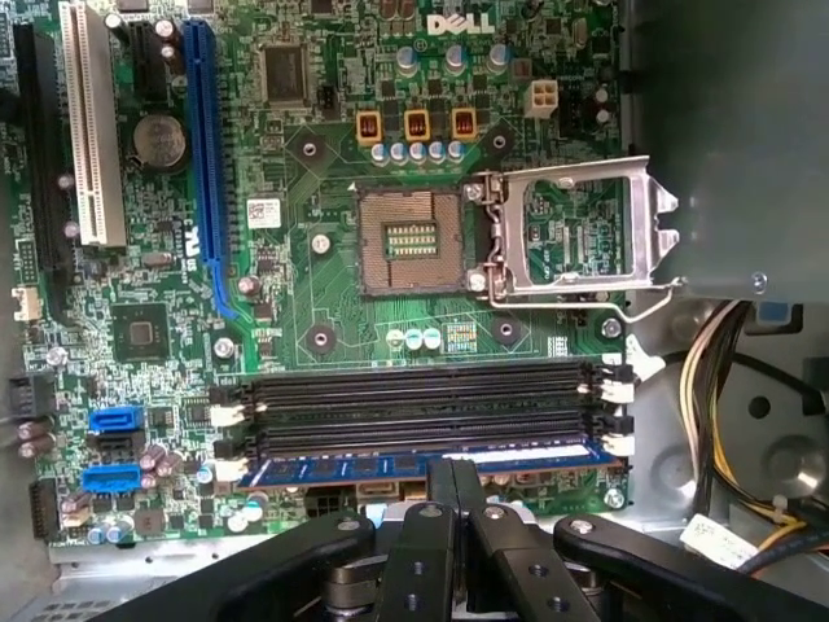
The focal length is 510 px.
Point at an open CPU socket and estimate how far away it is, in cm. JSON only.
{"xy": [412, 239], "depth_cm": 20.5}
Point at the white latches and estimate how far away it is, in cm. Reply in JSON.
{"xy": [621, 445], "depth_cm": 19.6}
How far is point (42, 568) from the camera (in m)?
0.21
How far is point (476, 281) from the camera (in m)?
0.21
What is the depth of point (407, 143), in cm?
20.2
